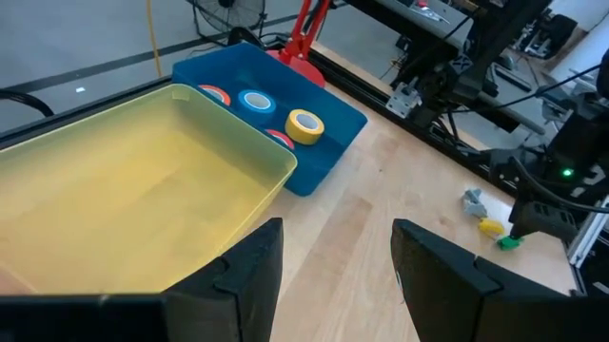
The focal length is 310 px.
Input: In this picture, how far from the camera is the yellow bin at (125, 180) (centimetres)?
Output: 33.7
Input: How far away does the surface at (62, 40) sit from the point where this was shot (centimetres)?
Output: 178.9
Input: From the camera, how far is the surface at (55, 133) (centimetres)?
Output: 27.4
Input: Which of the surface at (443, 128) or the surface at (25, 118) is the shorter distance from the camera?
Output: surface at (443, 128)
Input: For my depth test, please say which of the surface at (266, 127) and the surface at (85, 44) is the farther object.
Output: surface at (85, 44)
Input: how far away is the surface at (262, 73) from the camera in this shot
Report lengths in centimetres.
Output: 55.1
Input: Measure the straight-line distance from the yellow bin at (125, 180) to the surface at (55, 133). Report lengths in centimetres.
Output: 8.1
